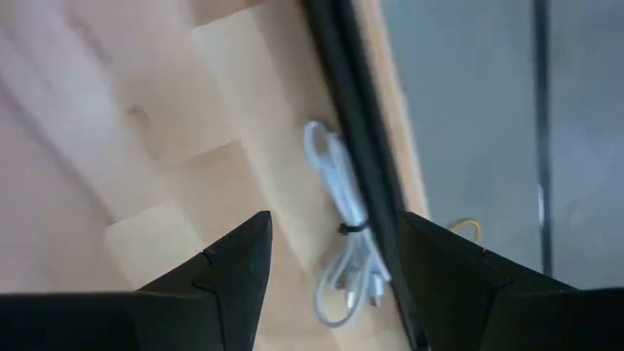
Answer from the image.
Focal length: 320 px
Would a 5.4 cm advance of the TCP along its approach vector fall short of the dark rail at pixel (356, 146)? yep
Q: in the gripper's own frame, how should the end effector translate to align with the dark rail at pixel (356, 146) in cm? 1.4 cm right and 0.9 cm up
